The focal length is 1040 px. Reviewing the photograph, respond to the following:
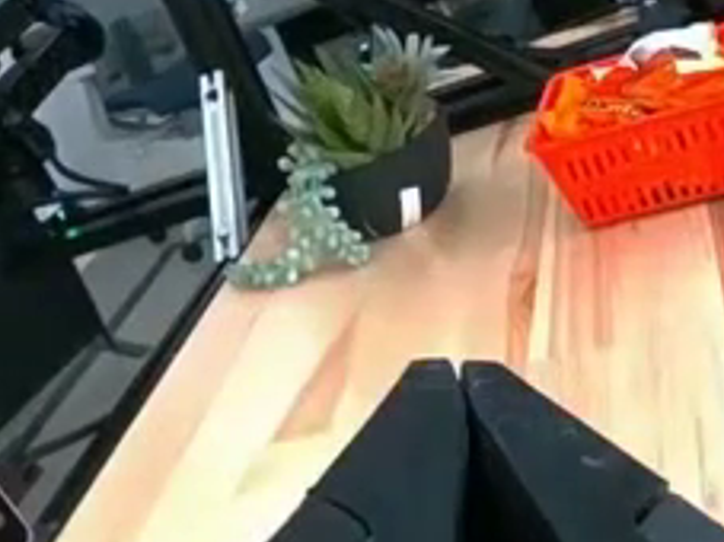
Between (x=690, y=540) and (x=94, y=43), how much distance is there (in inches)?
40.84

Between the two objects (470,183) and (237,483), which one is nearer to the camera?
(237,483)

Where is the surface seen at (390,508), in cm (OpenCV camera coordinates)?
(0.2, 1.6, 7.3)

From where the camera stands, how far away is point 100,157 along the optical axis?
11.604ft

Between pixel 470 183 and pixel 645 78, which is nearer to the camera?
pixel 645 78

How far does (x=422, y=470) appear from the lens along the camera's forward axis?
7.9 centimetres

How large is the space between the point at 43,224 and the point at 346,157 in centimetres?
41.6

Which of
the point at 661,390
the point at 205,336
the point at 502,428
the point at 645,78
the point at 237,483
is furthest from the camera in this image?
the point at 205,336

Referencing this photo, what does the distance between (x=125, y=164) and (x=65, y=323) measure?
0.799 m

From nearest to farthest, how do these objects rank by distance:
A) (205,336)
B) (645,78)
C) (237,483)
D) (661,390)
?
1. (661,390)
2. (237,483)
3. (645,78)
4. (205,336)

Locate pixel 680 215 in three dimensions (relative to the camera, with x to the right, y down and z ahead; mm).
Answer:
(163, -29, 524)

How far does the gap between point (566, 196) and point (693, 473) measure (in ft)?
0.693

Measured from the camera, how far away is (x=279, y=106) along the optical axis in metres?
0.811

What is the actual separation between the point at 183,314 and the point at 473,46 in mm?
281

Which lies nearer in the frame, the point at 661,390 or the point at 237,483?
the point at 661,390

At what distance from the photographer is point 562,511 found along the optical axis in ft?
0.238

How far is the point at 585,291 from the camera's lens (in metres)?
0.496

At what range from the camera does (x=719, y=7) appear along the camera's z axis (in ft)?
2.242

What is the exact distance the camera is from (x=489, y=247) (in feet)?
1.911

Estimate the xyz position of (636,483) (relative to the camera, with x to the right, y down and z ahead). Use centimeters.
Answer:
(2.0, 1.6, 7.7)

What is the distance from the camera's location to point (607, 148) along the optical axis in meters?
0.517

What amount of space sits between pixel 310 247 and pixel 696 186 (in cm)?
24.2

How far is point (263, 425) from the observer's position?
1.677ft
